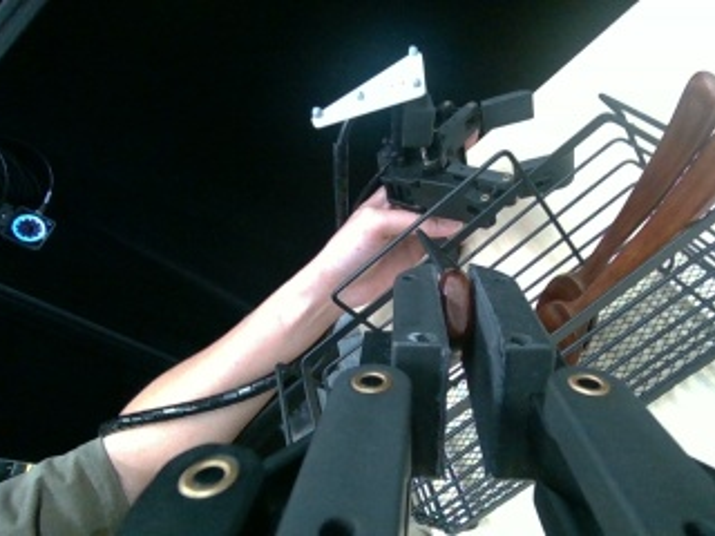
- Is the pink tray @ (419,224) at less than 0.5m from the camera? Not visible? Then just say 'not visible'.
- not visible
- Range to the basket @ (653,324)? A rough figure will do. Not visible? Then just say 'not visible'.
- 0.28m, roughly.
